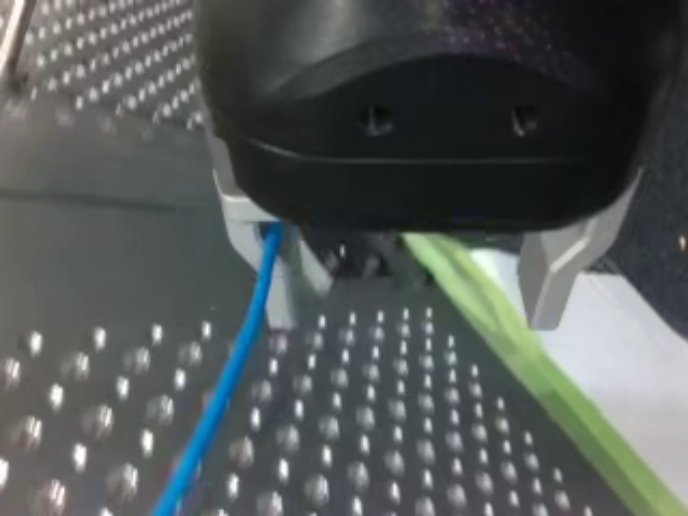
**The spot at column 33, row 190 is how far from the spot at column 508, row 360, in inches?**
approximately 9.5in

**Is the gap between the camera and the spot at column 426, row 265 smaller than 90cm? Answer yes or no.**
yes

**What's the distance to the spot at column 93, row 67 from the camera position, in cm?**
approximately 34.8cm

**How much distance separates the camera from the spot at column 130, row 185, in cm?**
approximately 28.5cm

